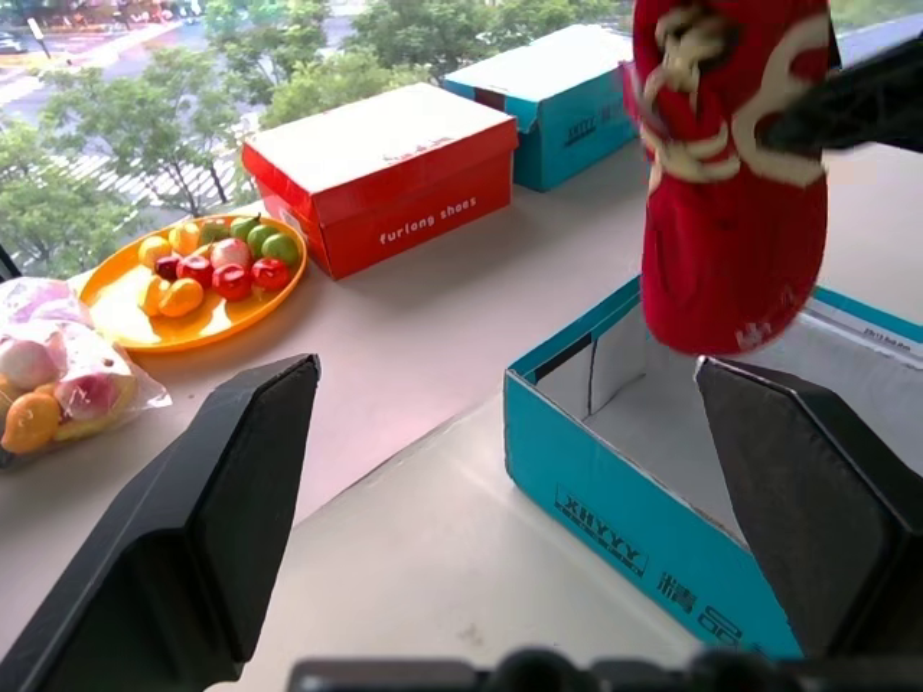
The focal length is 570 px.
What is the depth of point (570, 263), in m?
0.467
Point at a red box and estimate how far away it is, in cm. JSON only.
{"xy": [381, 173], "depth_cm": 44.5}
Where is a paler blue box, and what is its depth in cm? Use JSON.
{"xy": [555, 92], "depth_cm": 50.9}
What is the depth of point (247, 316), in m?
0.435
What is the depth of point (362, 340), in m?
0.427
